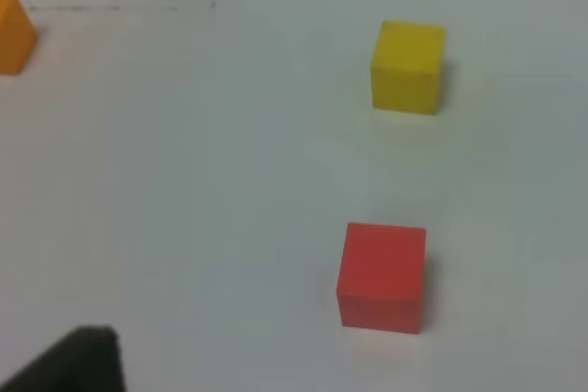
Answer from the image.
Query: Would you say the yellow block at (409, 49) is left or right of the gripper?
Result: right
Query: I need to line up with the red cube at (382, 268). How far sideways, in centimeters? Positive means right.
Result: +1.1
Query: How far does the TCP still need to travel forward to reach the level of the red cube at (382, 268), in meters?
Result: 0.214
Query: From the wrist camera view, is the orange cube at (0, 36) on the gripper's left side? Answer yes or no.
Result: Yes
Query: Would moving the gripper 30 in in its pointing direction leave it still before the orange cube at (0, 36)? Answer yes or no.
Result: No
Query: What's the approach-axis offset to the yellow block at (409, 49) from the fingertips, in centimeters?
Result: 34.3
